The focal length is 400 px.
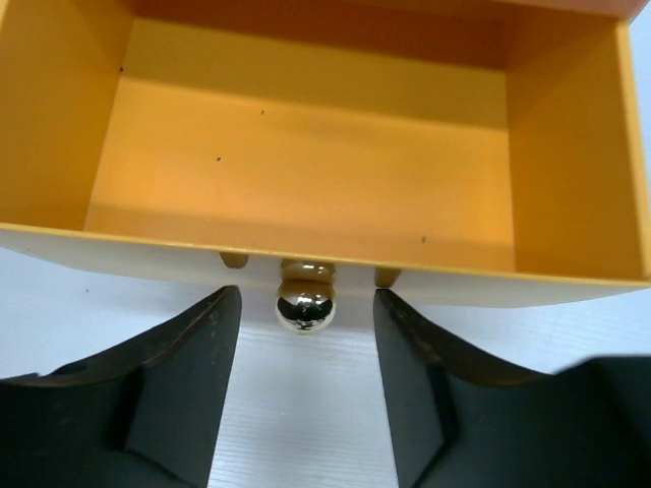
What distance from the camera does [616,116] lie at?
0.141 metres

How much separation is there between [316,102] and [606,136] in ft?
0.418

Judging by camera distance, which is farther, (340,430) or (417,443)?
(340,430)

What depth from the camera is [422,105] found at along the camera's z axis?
8.19 inches

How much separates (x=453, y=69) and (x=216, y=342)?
18.8 cm

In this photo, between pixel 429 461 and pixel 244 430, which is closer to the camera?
pixel 429 461

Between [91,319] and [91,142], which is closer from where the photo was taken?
[91,142]

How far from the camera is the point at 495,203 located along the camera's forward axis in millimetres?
201

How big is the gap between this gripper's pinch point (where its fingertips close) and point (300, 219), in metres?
0.052

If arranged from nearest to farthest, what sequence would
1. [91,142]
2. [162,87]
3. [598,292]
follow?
[598,292] < [91,142] < [162,87]

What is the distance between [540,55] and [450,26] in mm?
56

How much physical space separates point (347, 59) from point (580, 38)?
0.105 meters

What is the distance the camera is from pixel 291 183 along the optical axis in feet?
0.636

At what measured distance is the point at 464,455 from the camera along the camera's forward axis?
0.062 metres

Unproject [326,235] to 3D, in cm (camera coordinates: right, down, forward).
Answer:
(0.2, -0.7, 19.0)

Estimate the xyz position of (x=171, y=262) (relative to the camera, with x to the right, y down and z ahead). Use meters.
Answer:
(-0.055, 0.005, 0.145)

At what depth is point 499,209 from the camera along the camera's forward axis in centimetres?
20.0

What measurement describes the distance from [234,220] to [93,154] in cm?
7.0

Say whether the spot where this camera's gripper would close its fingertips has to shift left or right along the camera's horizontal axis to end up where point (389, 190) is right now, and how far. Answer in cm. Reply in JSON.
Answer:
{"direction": "right", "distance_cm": 3.9}

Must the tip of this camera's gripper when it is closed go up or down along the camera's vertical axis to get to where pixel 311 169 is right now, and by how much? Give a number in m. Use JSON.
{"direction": "up", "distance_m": 0.057}

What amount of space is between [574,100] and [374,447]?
22.8cm

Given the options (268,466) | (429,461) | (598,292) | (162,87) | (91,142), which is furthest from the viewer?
(268,466)

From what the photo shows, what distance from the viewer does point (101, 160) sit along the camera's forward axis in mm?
185

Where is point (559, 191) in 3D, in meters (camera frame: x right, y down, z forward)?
(0.102, -0.025, 0.168)

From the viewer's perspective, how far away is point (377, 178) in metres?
0.198

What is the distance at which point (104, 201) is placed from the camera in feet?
0.596

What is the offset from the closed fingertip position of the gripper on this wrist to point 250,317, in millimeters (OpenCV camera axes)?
(-43, 30, 126)
